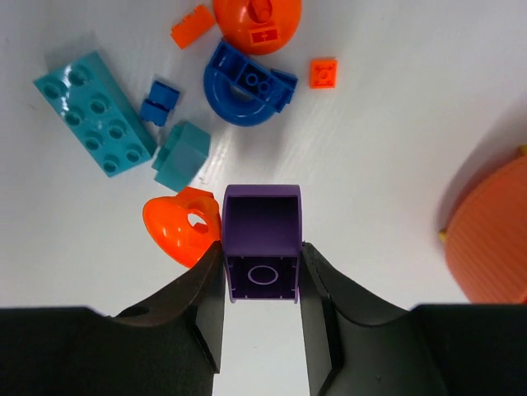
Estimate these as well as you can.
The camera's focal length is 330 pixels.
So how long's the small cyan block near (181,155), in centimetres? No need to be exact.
roughly 4 cm
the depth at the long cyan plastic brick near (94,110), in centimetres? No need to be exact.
roughly 17 cm
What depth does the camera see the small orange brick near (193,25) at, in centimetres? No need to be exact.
roughly 17 cm
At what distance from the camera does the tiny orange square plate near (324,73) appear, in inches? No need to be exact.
roughly 8 in
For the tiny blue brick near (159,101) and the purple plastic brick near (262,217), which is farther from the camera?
the tiny blue brick
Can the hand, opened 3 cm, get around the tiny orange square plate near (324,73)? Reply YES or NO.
YES
